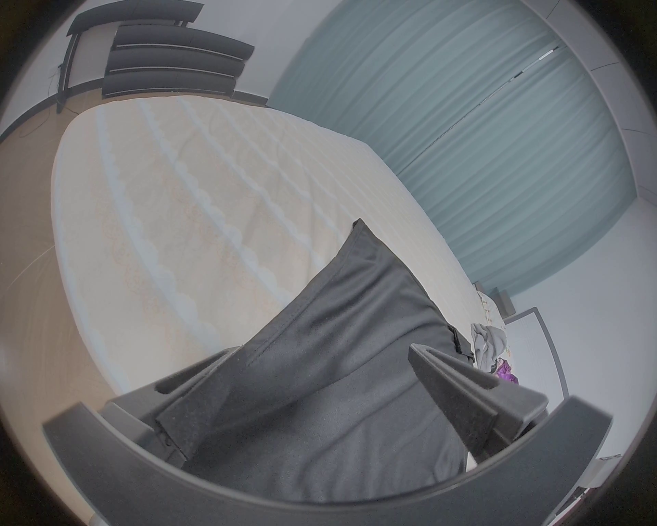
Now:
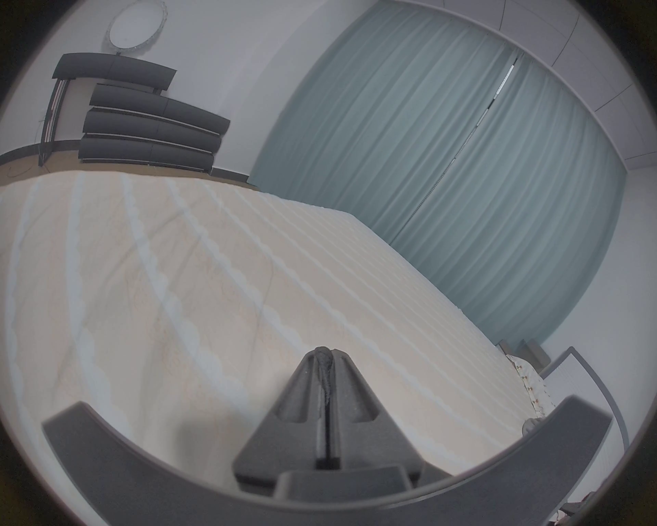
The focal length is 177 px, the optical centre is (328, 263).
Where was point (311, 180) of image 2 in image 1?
[332, 108]
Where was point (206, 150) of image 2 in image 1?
[229, 75]
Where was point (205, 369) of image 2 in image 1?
[325, 188]
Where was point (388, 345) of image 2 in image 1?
[384, 213]
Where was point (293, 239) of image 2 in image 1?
[336, 154]
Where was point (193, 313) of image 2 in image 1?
[315, 172]
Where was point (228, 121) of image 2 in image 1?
[252, 47]
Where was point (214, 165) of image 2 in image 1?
[235, 89]
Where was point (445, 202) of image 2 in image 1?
[452, 149]
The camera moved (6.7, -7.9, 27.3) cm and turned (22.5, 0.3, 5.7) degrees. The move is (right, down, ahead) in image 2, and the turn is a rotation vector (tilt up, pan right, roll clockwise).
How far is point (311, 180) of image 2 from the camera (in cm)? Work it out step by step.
Match in image 1: (332, 108)
Lens distortion: too large to triangulate
Estimated depth ~ 149.7 cm
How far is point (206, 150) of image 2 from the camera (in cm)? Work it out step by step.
Match in image 1: (229, 75)
Lens distortion: too large to triangulate
Estimated depth ~ 125.4 cm
